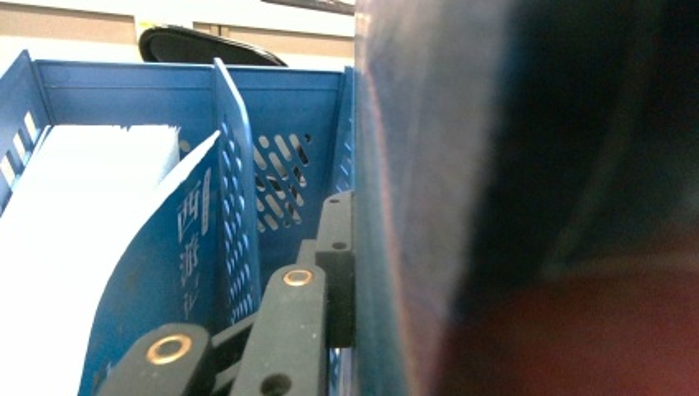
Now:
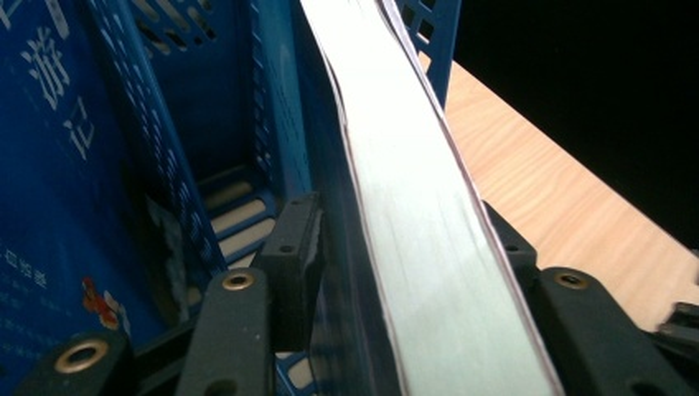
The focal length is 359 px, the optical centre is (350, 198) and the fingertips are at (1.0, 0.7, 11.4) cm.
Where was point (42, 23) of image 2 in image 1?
[195, 230]
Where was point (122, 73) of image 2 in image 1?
[229, 247]
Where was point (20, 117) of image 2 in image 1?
[165, 301]
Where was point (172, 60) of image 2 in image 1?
[265, 235]
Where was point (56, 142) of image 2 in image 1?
[176, 310]
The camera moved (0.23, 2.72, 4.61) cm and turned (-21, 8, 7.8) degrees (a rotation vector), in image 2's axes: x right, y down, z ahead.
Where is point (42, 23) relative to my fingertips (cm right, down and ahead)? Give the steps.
In image 1: (195, 230)
Lens distortion: small
Corrected for the turn = (195, 230) rotated by (21, -8, -7.8) degrees = (123, 120)
Parallax in y = 120 - 23 = 97 px
Pixels from centre = 120 - 198 = -78 px
Depth = (focal length · move down - pixels from centre · move ahead) / parallax = (359 · 2.72 - (-78) · 4.61) / 97 = (976.48 - (-359.58)) / 97 = 1336.06 / 97 = 13.8 cm
Right of the camera = (x - centre x) · depth / focal length = (42 - 350) · 13.8 / 359 = -11.8 cm
Down from the camera = (y - centre y) · depth / focal length = (23 - 198) · 13.8 / 359 = -6.7 cm
From the fingertips = (right, down, depth) - fingertips = (-11.8, -6.7, 13.8) - (1.0, 0.7, 11.4) = (-12.8, -7.4, 2.4) cm
If I closed now, would that point be between the fingertips? no
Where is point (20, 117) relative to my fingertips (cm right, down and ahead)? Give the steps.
In image 1: (165, 301)
Lens distortion: small
Corrected for the turn = (165, 301) rotated by (21, -8, -7.8) degrees = (115, 198)
Parallax in x = 115 - 20 = 95 px
Pixels from centre = 115 - 350 = -235 px
Depth = (focal length · move right - pixels from centre · move ahead) / parallax = (359 · 0.23 - (-235) · 4.61) / 95 = (82.57 - (-1083.35)) / 95 = 1165.92 / 95 = 12.3 cm
Right of the camera = (x - centre x) · depth / focal length = (20 - 350) · 12.3 / 359 = -11.3 cm
Down from the camera = (y - centre y) · depth / focal length = (117 - 198) · 12.3 / 359 = -2.8 cm
From the fingertips = (right, down, depth) - fingertips = (-11.3, -2.8, 12.3) - (1.0, 0.7, 11.4) = (-12.3, -3.5, 0.9) cm
If I closed now, would that point be between the fingertips? no
